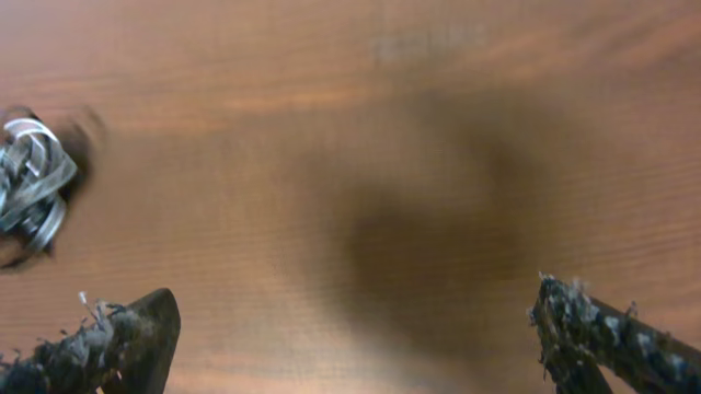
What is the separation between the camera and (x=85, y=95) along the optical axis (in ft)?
0.937

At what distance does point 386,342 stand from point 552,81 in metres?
0.194

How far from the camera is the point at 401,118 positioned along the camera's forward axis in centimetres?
23.5

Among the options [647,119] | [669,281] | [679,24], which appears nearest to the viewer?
[669,281]

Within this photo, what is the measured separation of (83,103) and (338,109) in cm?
21.0

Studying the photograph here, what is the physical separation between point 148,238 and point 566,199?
256 mm

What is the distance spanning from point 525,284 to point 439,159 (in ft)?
0.280

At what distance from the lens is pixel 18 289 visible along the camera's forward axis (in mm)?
229

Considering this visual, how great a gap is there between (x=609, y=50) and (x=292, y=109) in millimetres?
214

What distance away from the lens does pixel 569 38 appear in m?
0.240

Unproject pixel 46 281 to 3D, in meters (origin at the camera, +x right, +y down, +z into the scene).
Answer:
(-0.195, 0.056, 0.228)

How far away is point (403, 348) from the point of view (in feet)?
0.602

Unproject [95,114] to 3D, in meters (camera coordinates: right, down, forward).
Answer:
(-0.197, -0.064, 0.276)

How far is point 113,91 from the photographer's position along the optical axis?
0.283 m

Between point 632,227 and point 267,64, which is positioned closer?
point 632,227

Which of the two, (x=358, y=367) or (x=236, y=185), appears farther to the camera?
(x=236, y=185)

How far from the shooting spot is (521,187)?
20.6cm

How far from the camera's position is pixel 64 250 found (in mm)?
235

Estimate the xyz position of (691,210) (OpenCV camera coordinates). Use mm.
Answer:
(183, 8, 188)

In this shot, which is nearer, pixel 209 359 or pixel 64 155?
pixel 209 359

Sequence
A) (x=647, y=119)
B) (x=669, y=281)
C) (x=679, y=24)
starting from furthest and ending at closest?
(x=679, y=24)
(x=647, y=119)
(x=669, y=281)

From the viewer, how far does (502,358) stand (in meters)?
0.175

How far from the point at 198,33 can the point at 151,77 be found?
5.3cm
